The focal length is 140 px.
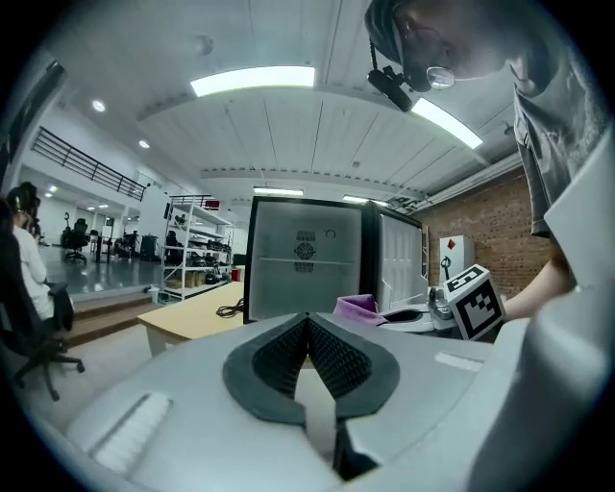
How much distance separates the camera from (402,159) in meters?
2.092

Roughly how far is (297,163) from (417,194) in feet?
10.001

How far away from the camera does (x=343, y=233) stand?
20.53 inches

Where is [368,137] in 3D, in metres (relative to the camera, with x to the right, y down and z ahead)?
(0.929, -1.605, 1.790)

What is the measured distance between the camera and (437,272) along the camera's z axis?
2702 mm

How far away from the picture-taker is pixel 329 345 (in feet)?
0.249

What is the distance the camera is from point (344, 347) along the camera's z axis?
2.54 inches

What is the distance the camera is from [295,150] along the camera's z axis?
224.3 centimetres

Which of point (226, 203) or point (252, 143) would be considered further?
point (226, 203)

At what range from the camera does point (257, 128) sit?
1.727 m

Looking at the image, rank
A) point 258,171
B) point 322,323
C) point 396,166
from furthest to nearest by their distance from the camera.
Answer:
point 258,171, point 396,166, point 322,323

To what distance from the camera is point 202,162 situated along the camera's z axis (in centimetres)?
244.2

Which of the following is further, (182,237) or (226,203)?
(226,203)

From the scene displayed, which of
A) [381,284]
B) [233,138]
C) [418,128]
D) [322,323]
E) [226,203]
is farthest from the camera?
[226,203]

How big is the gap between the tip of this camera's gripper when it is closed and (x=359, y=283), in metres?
0.407

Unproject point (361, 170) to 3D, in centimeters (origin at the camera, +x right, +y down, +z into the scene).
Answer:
(112.1, -150.7, 265.3)

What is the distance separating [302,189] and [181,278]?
3182 millimetres

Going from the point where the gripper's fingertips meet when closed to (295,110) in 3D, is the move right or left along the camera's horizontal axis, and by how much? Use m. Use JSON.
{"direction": "left", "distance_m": 0.147}

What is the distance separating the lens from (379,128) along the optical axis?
5.144 ft

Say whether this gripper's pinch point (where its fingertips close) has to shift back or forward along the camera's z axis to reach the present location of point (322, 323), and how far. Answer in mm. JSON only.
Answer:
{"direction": "back", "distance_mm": 21}

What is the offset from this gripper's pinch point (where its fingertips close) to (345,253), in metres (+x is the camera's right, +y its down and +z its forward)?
(0.135, -0.022, 0.410)

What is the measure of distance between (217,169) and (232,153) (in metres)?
0.797

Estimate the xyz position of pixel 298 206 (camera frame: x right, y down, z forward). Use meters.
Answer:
(-0.029, -0.138, 0.507)

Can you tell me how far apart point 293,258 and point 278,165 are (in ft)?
9.136

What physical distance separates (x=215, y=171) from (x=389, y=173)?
3.793m

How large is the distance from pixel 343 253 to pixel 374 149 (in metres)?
2.399

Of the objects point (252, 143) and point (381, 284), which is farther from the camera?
point (252, 143)
